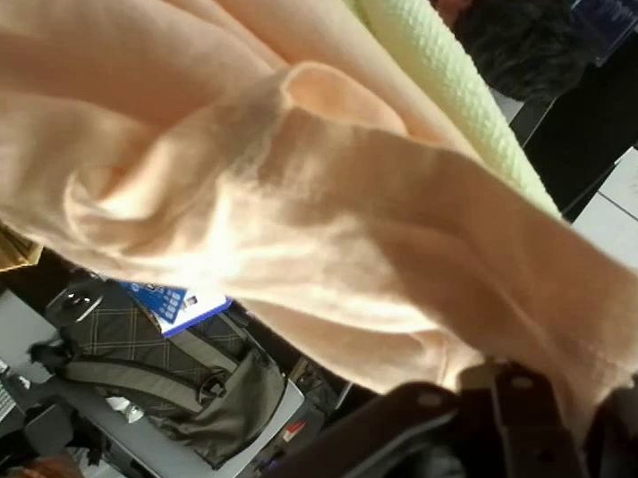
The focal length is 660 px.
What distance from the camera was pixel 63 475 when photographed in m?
2.982

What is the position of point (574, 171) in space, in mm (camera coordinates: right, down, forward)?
(1008, -268, 2488)

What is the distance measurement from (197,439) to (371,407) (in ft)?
6.067

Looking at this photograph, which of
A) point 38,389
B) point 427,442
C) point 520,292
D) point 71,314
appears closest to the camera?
point 427,442

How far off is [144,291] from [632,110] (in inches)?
76.59

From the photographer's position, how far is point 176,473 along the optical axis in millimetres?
1823

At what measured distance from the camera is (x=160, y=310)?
45.98 inches

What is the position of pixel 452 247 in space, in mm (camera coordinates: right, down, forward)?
(27, 2, 132)

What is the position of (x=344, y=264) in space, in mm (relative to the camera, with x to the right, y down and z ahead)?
(5, 5, 140)

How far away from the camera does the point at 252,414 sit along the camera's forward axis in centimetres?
188.5

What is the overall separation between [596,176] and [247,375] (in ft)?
4.950

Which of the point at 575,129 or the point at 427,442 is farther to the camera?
the point at 575,129

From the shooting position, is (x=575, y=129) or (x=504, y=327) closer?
(x=504, y=327)

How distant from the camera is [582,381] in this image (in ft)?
0.407

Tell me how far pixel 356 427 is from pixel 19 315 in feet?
5.415

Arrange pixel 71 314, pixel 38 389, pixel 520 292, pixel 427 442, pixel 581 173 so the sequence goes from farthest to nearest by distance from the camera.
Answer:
1. pixel 581 173
2. pixel 38 389
3. pixel 71 314
4. pixel 520 292
5. pixel 427 442

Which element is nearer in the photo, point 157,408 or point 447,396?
point 447,396

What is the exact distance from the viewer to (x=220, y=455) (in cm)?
184.9

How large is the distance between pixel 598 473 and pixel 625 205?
2897 mm

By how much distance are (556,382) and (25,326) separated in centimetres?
168.7

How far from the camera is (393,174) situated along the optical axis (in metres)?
0.131

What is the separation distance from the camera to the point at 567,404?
0.407ft

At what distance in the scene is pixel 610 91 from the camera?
2383 mm
